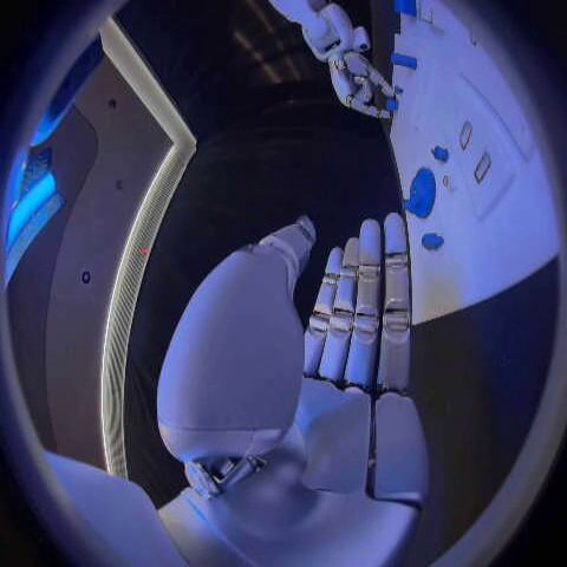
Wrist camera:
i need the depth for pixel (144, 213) From the viewpoint of this photo, pixel (144, 213) is 34.2 inches away.
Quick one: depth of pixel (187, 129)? Pixel (187, 129) lies at roughly 43.9 inches from the camera.
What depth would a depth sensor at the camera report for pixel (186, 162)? From where the picture was taken, pixel (186, 162) is about 45.7 inches away.
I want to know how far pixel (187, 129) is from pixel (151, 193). The distance from pixel (187, 129) to pixel (151, 193) is 26.8 inches.
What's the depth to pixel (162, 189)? Along the camera's viewing axis, pixel (162, 189) is 38.7 inches out.
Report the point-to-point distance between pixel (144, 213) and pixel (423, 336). As the crow flies, pixel (144, 213) to pixel (423, 336) is 58.2 inches.
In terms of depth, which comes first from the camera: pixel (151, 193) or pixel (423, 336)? From the camera's viewpoint, the closer of pixel (151, 193) and pixel (423, 336) is pixel (423, 336).
